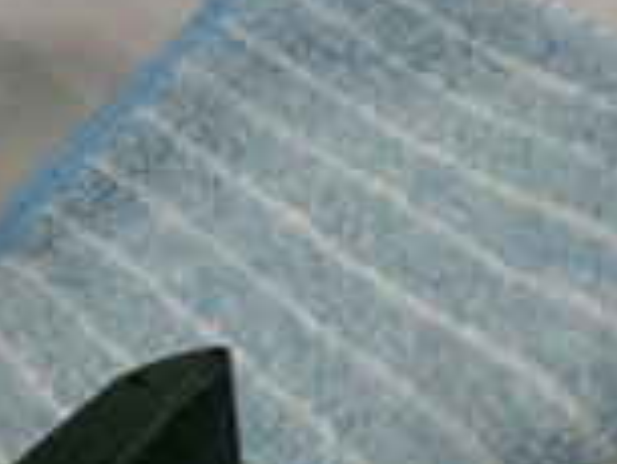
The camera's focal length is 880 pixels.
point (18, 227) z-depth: 9 in
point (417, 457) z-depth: 6 in
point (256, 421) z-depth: 7 in
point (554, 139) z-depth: 7 in
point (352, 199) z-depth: 7 in
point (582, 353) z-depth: 6 in
